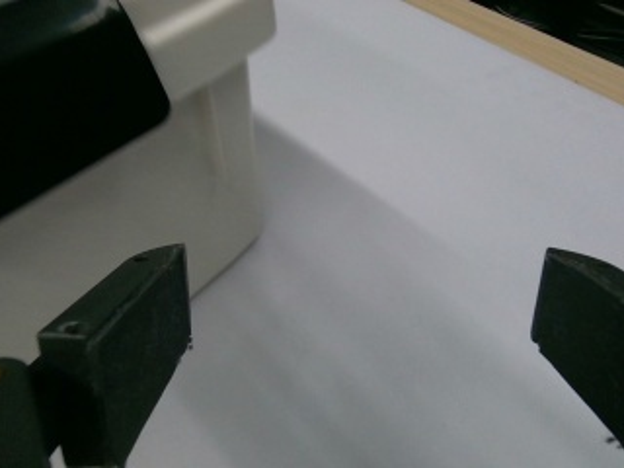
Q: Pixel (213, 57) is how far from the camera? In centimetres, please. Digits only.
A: 12.8
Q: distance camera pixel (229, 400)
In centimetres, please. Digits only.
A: 18.4
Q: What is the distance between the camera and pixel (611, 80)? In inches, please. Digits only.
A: 13.0
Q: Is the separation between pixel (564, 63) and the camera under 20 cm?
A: no
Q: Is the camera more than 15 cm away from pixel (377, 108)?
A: yes
